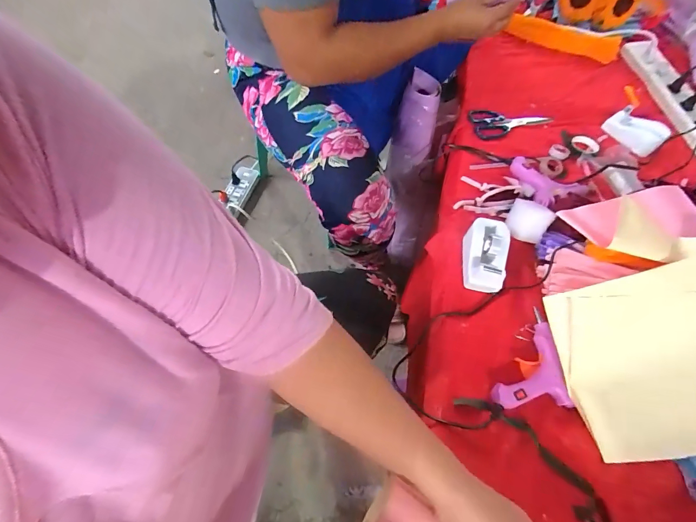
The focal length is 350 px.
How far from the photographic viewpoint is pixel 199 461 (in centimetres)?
23.7

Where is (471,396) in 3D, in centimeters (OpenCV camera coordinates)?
(14.9, 16.4, 41.8)

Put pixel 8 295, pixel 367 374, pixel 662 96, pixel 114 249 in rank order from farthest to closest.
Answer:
1. pixel 662 96
2. pixel 367 374
3. pixel 114 249
4. pixel 8 295

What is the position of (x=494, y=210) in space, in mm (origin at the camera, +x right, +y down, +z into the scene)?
(233, -79, 550)

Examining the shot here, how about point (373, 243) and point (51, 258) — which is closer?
point (51, 258)

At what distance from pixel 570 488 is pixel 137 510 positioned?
0.426 meters

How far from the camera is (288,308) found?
25.4cm

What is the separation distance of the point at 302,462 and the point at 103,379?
2.477 ft

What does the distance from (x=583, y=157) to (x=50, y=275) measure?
77.6 cm

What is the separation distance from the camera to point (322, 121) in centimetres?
63.0

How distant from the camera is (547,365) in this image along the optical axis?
0.433 metres

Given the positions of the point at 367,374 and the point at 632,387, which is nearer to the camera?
the point at 367,374

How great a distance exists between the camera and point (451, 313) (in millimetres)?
476

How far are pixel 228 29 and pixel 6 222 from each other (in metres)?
0.688

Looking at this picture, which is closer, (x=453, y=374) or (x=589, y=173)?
(x=453, y=374)

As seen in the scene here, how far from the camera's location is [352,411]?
287 mm

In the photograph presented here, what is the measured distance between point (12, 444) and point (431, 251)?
540 mm

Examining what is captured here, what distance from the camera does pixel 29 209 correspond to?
13.6 cm

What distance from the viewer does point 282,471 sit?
0.789m

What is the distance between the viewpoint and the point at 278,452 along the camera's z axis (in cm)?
80.1

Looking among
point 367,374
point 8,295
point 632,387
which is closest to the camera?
point 8,295

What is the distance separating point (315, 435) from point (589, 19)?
1274mm

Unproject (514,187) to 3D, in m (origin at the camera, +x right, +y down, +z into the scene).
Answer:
(0.275, -0.121, 0.570)
